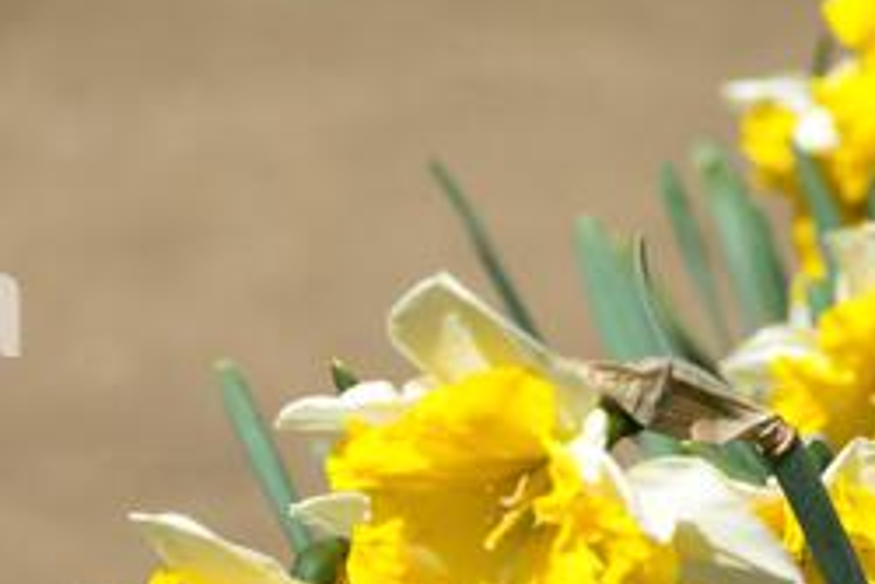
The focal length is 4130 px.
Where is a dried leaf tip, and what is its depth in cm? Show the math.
Pixel: (687, 403)
Edges: (586, 368), (792, 438)
Size in pixels = √((792 − 586)² + (438 − 368)²) = 218 px
True size ≈ 3.9 cm
Depth = focal length × true size / size in pixels = 4130 × 3.9 / 218 = 73.9 cm
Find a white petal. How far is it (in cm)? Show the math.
Pixel: (477, 340)
Edges: (397, 305), (593, 396)
Size in pixels = √((593 − 397)² + (396 − 305)²) = 216 px
True size ≈ 3.9 cm
Depth = focal length × true size / size in pixels = 4130 × 3.9 / 216 = 74.6 cm
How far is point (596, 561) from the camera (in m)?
0.733
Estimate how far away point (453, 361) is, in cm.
74.6
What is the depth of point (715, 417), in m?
0.751
